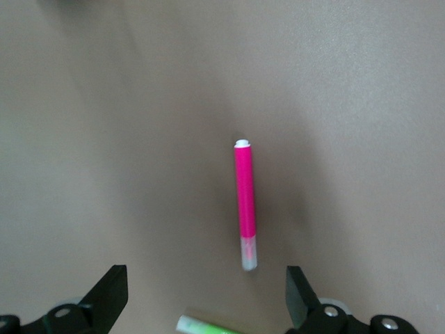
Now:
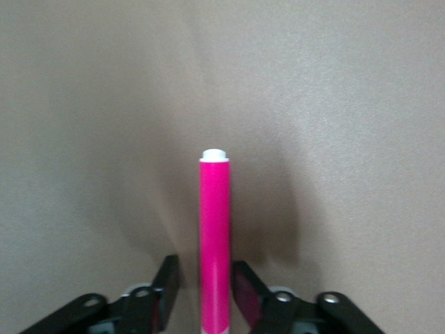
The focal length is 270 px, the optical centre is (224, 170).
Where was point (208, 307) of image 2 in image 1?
[243, 222]
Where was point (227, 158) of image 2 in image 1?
[249, 144]
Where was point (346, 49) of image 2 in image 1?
[311, 80]
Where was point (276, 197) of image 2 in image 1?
[276, 164]
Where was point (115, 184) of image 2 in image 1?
[189, 161]
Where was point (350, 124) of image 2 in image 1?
[314, 122]
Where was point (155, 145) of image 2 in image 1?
[209, 139]
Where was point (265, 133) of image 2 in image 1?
[268, 129]
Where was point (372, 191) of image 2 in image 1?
[328, 158]
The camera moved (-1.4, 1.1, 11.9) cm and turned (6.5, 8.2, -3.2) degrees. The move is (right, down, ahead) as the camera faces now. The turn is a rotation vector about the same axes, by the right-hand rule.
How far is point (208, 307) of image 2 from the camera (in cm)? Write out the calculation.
In image 1: (243, 222)
Lens distortion: small
Without the rotation = (243, 222) rotated by (-6.5, -8.2, 3.2) degrees = (200, 255)
Disparity in y = 255 - 307 = -52 px
Pixels from centre = 255 - 170 = 85 px
Depth = (focal length × move down - pixels from centre × move ahead) / disparity = (270 × 1.1 - 85 × 11.9) / (-52) = (297 - 1011.5) / (-52) = -714.5 / (-52) = 13.7 cm
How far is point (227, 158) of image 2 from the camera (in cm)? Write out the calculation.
In image 1: (249, 144)
Lens distortion: small
Without the rotation = (249, 144) rotated by (-6.5, -8.2, 3.2) degrees = (211, 175)
Disparity in y = 175 - 158 = 17 px
Pixels from centre = 175 - 170 = 5 px
Depth = (focal length × move down - pixels from centre × move ahead) / disparity = (270 × 1.1 - 5 × 11.9) / 17 = (297 - 59.5) / 17 = 237.5 / 17 = 14.0 cm
